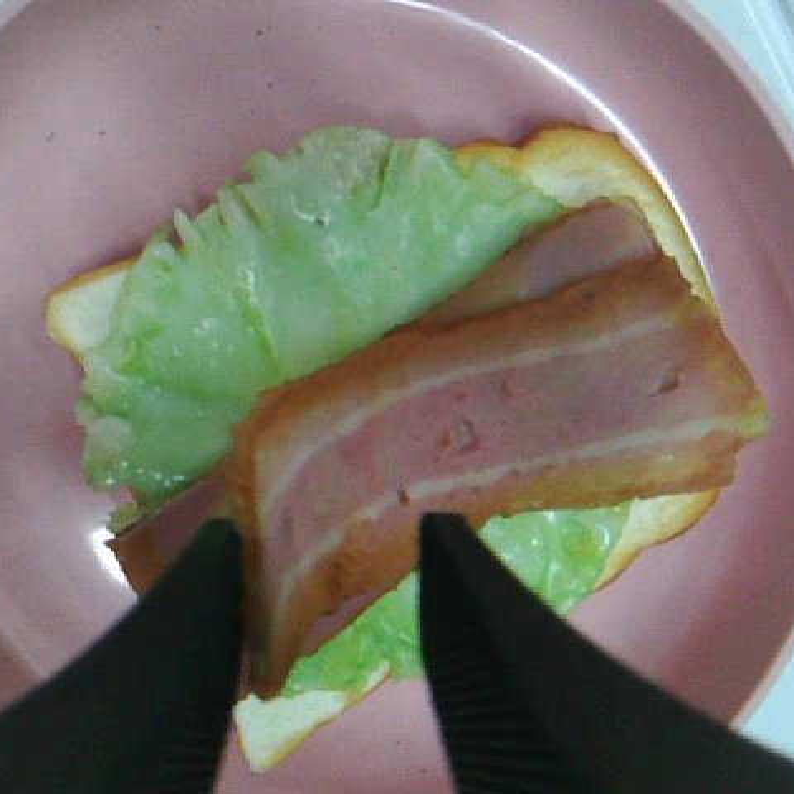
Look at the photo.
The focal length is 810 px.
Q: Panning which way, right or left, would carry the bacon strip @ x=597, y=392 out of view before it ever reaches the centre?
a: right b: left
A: b
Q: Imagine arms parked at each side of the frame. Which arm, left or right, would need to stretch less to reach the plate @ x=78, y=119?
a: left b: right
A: a
